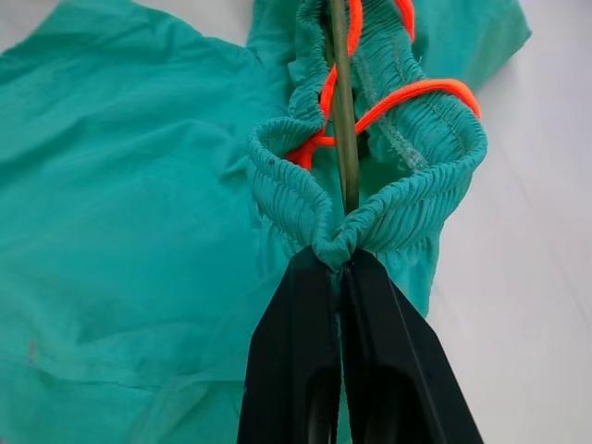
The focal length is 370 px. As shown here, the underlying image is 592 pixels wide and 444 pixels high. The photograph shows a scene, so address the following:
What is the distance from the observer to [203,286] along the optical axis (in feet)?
0.64

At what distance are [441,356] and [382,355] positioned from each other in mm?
11

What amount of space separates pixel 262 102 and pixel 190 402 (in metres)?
0.17

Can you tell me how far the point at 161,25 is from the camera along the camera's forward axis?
0.719ft

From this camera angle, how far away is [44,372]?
0.17m

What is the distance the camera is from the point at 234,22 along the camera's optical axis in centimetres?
24.3

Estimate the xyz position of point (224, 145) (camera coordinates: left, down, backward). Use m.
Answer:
(0.042, -0.046, -0.218)

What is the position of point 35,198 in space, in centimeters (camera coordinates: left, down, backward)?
(13.9, -1.3, -19.3)

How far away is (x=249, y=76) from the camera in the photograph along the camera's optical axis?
0.758 feet

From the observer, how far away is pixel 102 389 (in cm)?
17.3

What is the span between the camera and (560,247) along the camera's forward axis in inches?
11.50

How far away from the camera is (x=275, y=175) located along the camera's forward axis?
0.10m

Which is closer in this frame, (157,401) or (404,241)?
(404,241)

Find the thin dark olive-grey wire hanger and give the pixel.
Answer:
(344,119)

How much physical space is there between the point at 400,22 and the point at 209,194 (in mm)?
131

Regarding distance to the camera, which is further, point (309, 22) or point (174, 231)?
point (174, 231)

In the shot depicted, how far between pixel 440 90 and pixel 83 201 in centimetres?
18.4

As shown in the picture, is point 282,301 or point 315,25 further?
point 315,25
